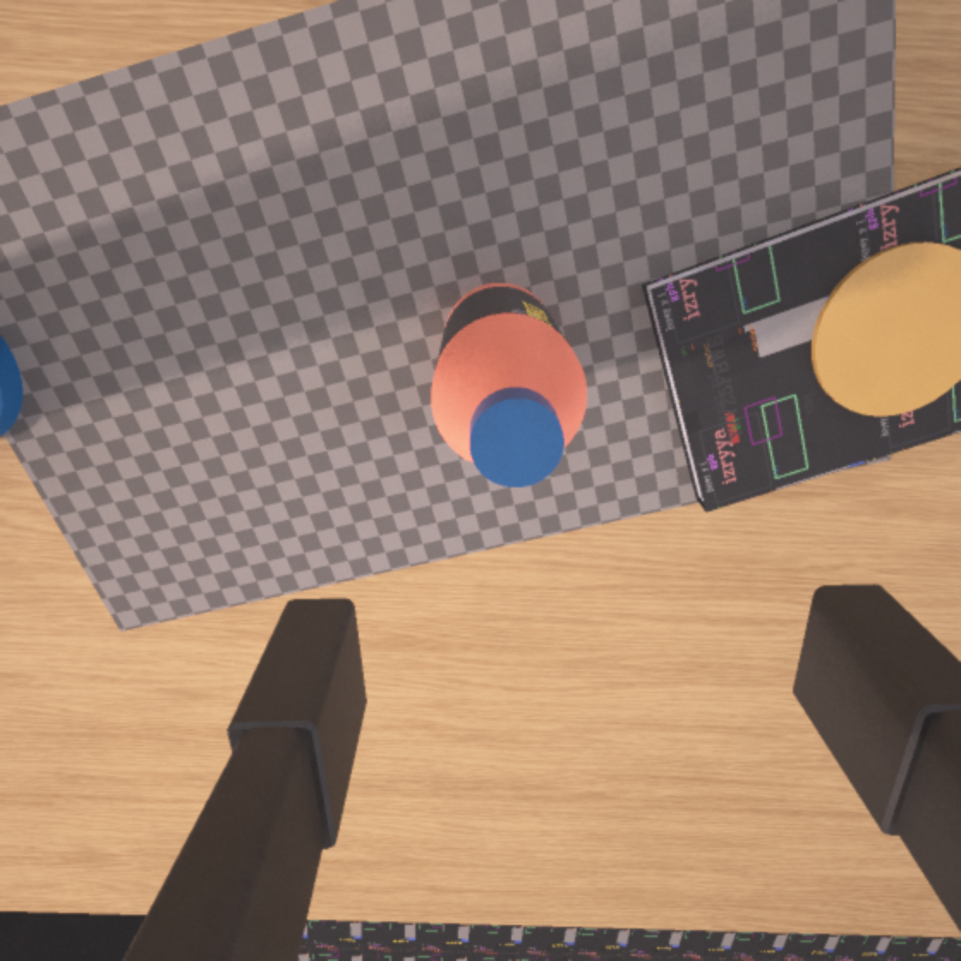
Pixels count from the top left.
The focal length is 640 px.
### The bottle at <507, 369> and the book at <764, 350>, which one is more close to the robot fingers?
1: the bottle
2: the book
1

### Along the approach vector, what's the offset from the TCP to the coaster at <893, 330>?
1: 9.8 inches
2: 4.5 inches
3: 46.1 inches
4: 21.3 inches
1

### What's the tool-frame vertical offset between the gripper's line and pixel <570, 769>?
1: up by 13.0 inches
2: down by 13.0 inches
2

### How far left/right must the TCP travel to sit in line with the coaster at <893, 330>?
1: right by 7.7 inches
2: left by 7.7 inches
1

